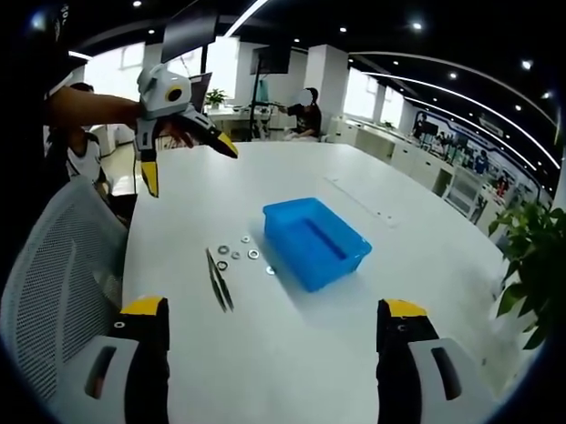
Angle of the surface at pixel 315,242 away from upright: 90°
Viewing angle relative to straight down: 57°
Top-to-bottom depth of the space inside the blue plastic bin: 5.2 cm
